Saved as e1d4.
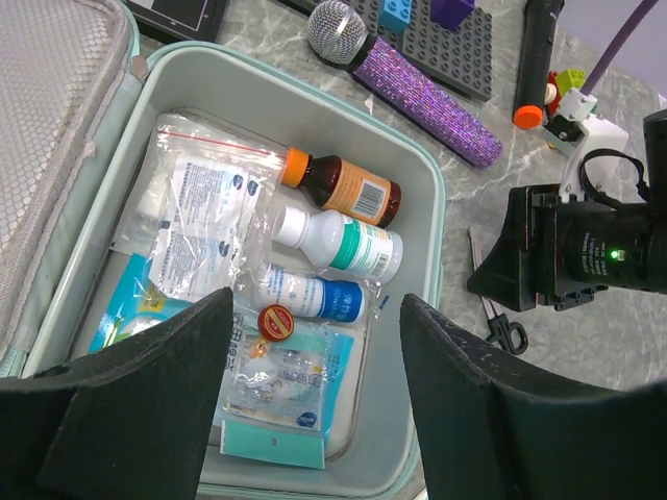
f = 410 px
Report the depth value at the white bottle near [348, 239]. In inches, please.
12.1in

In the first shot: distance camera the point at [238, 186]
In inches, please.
11.4in

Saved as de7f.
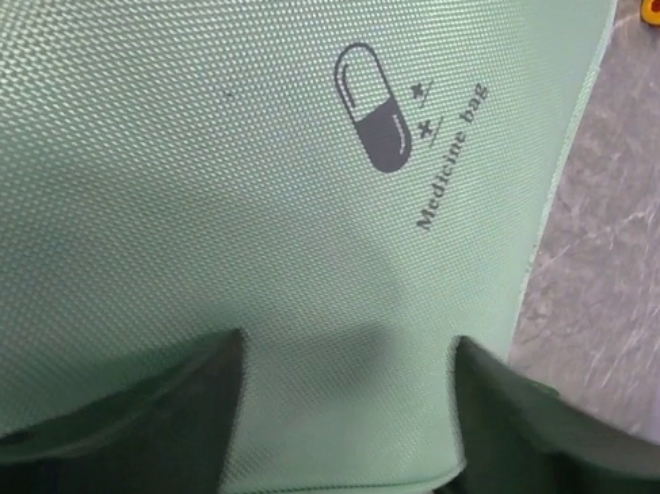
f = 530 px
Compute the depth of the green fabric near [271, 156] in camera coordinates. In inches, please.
5.5in

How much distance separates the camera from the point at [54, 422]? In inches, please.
3.3in

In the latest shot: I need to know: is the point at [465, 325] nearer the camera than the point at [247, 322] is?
No

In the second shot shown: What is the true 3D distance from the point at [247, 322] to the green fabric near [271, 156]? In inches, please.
1.8in

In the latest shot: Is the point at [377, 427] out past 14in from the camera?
No

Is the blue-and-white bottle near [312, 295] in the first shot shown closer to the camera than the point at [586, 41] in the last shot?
No

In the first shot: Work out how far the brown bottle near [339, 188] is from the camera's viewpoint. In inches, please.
12.6in

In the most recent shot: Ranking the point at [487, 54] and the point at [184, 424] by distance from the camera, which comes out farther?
The point at [487, 54]

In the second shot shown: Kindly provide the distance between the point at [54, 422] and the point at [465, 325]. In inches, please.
6.0in

